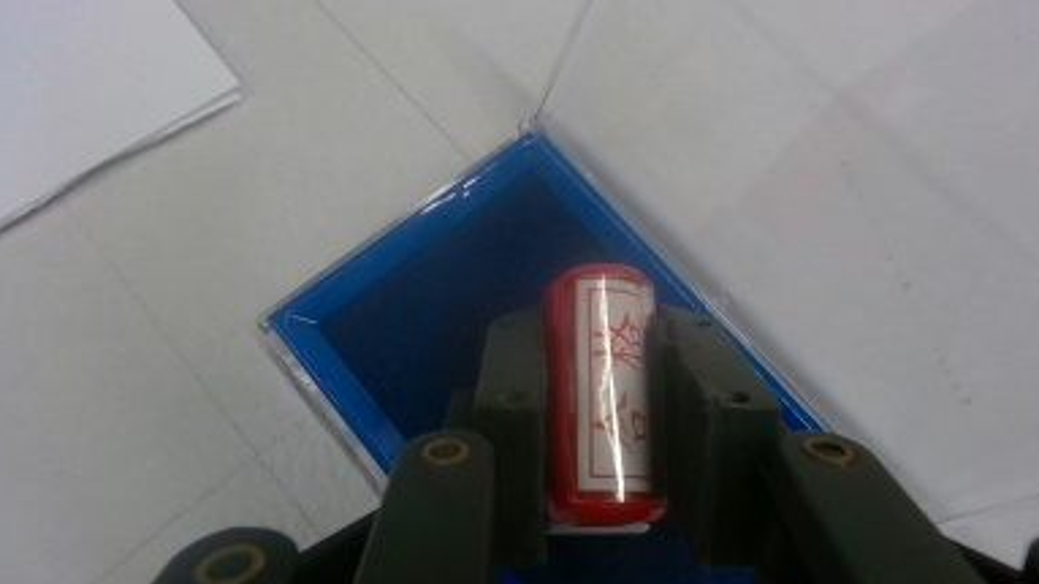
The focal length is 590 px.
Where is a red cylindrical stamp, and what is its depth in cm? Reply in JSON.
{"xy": [600, 297], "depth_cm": 9.8}
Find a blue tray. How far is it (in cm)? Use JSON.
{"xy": [378, 330], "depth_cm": 13.7}
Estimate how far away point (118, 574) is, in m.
0.132
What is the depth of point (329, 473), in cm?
14.2
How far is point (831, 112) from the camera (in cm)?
18.2
